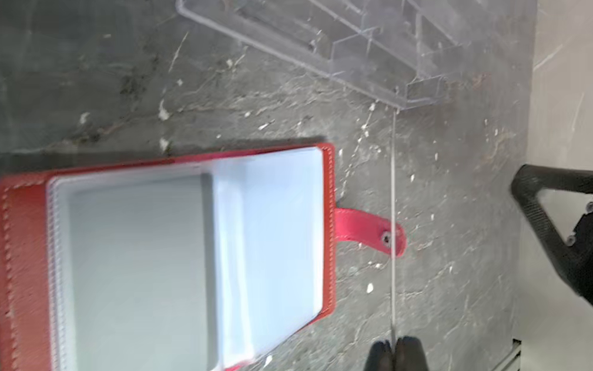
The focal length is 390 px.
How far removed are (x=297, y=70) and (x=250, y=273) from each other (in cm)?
10.9

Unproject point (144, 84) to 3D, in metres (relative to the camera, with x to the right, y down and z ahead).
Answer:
(-0.059, -0.040, 0.181)

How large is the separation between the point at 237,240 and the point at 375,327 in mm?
167

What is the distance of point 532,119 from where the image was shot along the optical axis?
0.675 meters

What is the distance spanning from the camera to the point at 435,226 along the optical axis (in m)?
0.387

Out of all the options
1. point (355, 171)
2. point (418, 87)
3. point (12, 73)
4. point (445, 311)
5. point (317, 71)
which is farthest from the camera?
point (445, 311)

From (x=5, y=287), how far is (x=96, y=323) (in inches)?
1.18

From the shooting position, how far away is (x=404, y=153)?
0.331 m

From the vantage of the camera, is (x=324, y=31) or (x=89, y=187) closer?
(x=89, y=187)

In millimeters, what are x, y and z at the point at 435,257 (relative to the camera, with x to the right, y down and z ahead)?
(144, 69, 392)

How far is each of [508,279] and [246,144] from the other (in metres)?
0.553

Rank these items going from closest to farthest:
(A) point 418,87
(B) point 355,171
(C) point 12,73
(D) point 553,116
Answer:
1. (C) point 12,73
2. (B) point 355,171
3. (A) point 418,87
4. (D) point 553,116

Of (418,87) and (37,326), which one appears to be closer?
(37,326)

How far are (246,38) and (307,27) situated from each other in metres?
0.045

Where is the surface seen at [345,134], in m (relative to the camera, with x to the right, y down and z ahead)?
(0.036, -0.033, 0.273)

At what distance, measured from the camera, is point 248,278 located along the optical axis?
216mm

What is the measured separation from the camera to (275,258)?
0.746 feet

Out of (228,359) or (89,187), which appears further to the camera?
(228,359)

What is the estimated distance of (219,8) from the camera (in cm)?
19.8

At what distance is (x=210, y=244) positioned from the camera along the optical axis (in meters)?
0.198

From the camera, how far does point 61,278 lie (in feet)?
0.529

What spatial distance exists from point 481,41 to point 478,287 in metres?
0.298

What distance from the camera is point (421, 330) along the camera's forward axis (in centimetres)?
38.0
